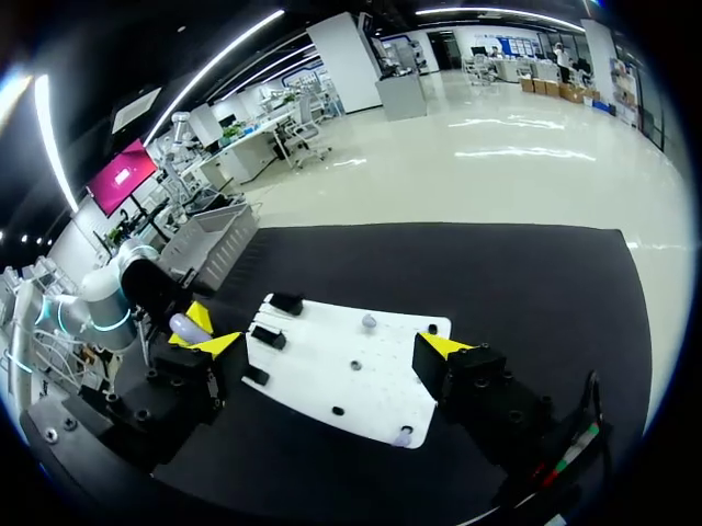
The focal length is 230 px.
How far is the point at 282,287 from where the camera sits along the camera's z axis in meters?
0.407

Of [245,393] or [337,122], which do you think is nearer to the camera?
[245,393]

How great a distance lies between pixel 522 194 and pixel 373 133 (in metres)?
2.542

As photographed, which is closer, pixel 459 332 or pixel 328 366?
pixel 459 332

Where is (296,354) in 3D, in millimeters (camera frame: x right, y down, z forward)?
(-57, 135, 295)

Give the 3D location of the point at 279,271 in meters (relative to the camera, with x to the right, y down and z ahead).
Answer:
(-0.114, 0.030, 0.442)

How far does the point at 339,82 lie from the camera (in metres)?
4.184

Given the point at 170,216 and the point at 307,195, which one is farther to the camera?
the point at 307,195

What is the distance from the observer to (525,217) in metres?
1.151

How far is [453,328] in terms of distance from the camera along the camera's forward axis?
0.247 meters

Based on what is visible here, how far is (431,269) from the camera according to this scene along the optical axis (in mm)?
318

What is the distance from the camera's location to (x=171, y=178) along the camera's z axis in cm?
234.0

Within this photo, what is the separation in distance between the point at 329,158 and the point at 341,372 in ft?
10.383

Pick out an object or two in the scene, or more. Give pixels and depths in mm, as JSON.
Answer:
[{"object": "board", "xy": [329, 378], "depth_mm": 256}]

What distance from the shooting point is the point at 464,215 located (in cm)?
141.1

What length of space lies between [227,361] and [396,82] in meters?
4.083

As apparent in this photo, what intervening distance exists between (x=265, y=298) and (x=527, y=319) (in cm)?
40.2

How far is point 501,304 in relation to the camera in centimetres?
23.8
